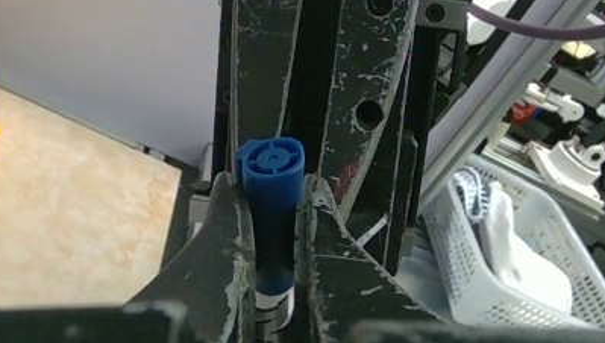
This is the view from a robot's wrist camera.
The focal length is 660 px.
How far back from the lens is the surface at (331, 226), in cm? No need to be exact. Don't use digits.
eleven centimetres
How far back from the lens is the marker at pixel (272, 196), in cm? No need to be exact. Don't use digits.
twelve centimetres
How far back from the lens is the surface at (411, 281), in cm? No need to be exact. Don't use digits.
ninety-four centimetres
How far back from the lens is the surface at (391, 258), in cm? No need to be exact. Don't use digits.
twenty-two centimetres
How far back from the lens is the surface at (15, 75), in cm? No need to be exact. Don't use digits.
eighty-three centimetres
